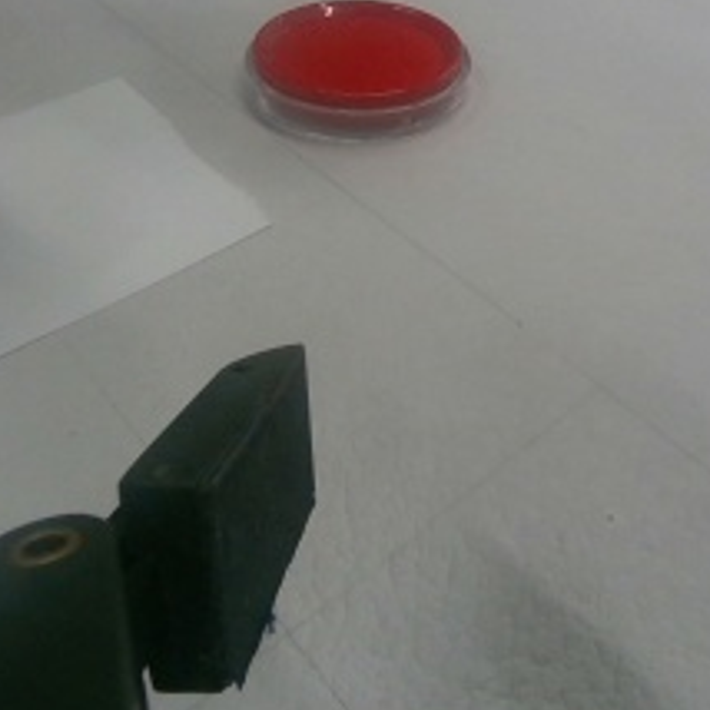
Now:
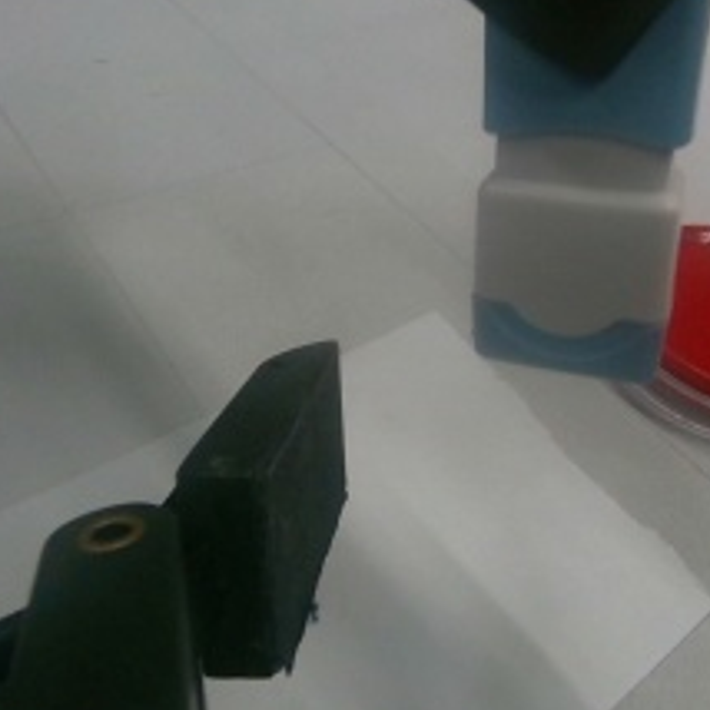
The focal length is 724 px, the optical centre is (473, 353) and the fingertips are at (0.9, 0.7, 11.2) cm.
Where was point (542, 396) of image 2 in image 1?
[191, 124]
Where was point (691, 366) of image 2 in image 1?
[300, 87]
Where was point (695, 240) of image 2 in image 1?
[320, 15]
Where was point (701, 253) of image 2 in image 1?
[326, 24]
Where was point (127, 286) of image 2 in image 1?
out of view
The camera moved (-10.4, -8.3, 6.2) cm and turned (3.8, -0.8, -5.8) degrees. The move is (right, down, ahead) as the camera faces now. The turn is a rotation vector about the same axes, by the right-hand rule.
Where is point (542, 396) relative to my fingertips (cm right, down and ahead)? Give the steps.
Match in image 1: (191, 124)
Lens distortion: small
Corrected for the turn = (191, 124) rotated by (-3.8, 0.8, 5.8) degrees = (229, 151)
Shift in x = 229 - 542 = -313 px
Pixels from centre = 229 - 473 = -244 px
Depth = (focal length × move right - pixels from centre × move ahead) / shift = (724 × (-10.4) - (-244) × 6.2) / (-313) = (-7529.6 - (-1512.8)) / (-313) = -6016.8 / (-313) = 19.2 cm
Right of the camera = (x - centre x) × depth / focal length = (542 - 473) × 19.2 / 724 = 1.8 cm
Down from the camera = (y - centre y) × depth / focal length = (396 - 353) × 19.2 / 724 = 1.1 cm
From the fingertips = (right, down, depth) - fingertips = (1.8, 1.1, 19.2) - (0.9, 0.7, 11.2) = (0.9, 0.4, 8.0) cm
Between the fingers? no
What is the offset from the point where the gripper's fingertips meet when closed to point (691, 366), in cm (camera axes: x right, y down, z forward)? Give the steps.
Match in image 1: (300, 87)
Lens distortion: small
Corrected for the turn = (300, 87) rotated by (-3.8, 0.8, 5.8) degrees = (339, 126)
Shift in x = 339 - 691 = -352 px
Pixels from centre = 339 - 473 = -134 px
Depth = (focal length × move right - pixels from centre × move ahead) / shift = (724 × (-10.4) - (-134) × 6.2) / (-352) = (-7529.6 - (-830.8)) / (-352) = -6698.8 / (-352) = 19.0 cm
Right of the camera = (x - centre x) × depth / focal length = (691 - 473) × 19.0 / 724 = 5.7 cm
Down from the camera = (y - centre y) × depth / focal length = (366 - 353) × 19.0 / 724 = 0.3 cm
From the fingertips = (right, down, depth) - fingertips = (5.7, 0.3, 19.0) - (0.9, 0.7, 11.2) = (4.8, -0.4, 7.8) cm
Between the fingers? no
